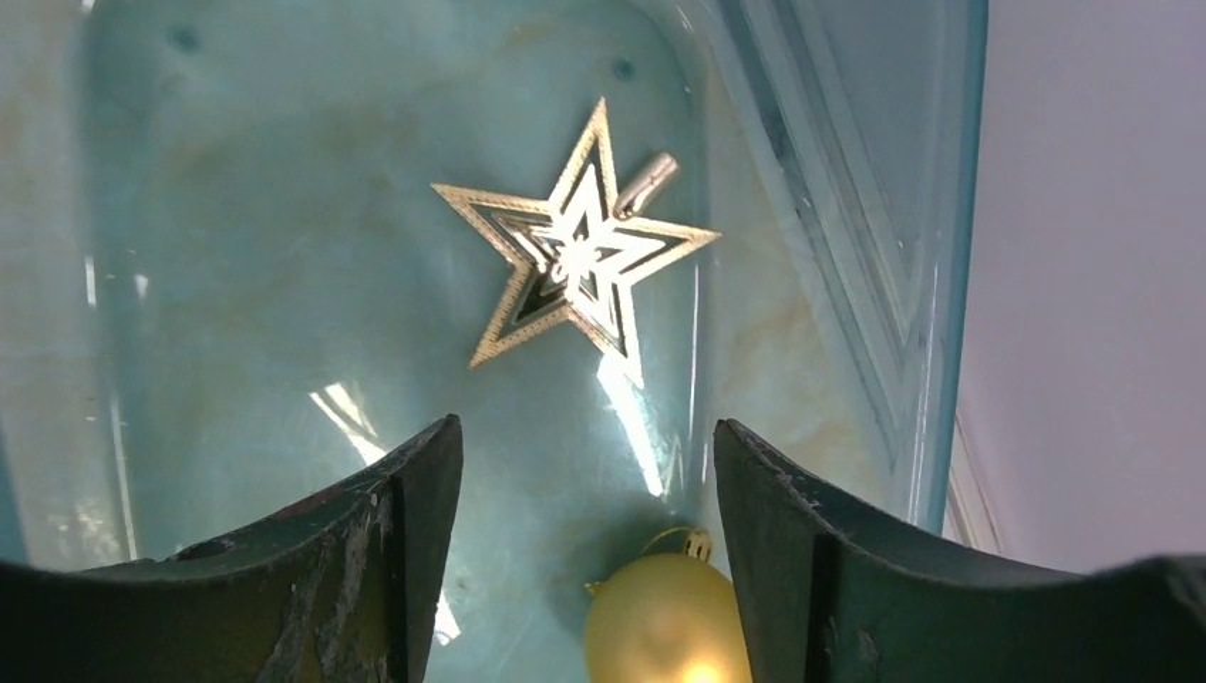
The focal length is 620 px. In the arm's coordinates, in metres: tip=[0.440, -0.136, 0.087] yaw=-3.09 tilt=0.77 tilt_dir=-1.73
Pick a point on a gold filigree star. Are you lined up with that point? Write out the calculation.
Gold filigree star: pixel (579, 248)
Where the gripper would land if lowered straight down: (551, 382)
Gap right in the image: about 0.008 m
Gap up in the image: about 0.046 m
Image right, in the arm's axes = (cos(yaw), sin(yaw)) = (cos(-3.09), sin(-3.09)) = (-0.999, -0.052)
Image up, in the arm's axes = (-sin(yaw), cos(yaw)) = (0.052, -0.999)
Move = gap right * image right + gap up * image up = 0.008 * (-0.999, -0.052) + 0.046 * (0.052, -0.999) = (-0.006, -0.046) m
Target = tip + move = (0.440, -0.136) + (-0.006, -0.046) = (0.434, -0.182) m
Length of the move = sqrt((-0.006)^2 + (-0.046)^2) = 0.046 m
Lined up (within 0.02 m)? 0.046 >= 0.02, so no
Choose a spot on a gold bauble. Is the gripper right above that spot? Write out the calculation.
Gold bauble: pixel (663, 622)
Where the gripper would land if lowered straight down: (551, 382)
Gap right in the image: about 0.030 m
Gap up in the image: about -0.072 m
Image right, in the arm's axes = (cos(yaw), sin(yaw)) = (cos(-3.09), sin(-3.09)) = (-0.999, -0.052)
Image up, in the arm's axes = (-sin(yaw), cos(yaw)) = (0.052, -0.999)
Move = gap right * image right + gap up * image up = 0.030 * (-0.999, -0.052) + (-0.072) * (0.052, -0.999) = (-0.034, 0.070) m
Target = tip + move = (0.440, -0.136) + (-0.034, 0.070) = (0.406, -0.066) m
Length of the move = sqrt((-0.034)^2 + 0.070^2) = 0.078 m
Lined up (within 0.02 m)? 0.078 >= 0.02, so no
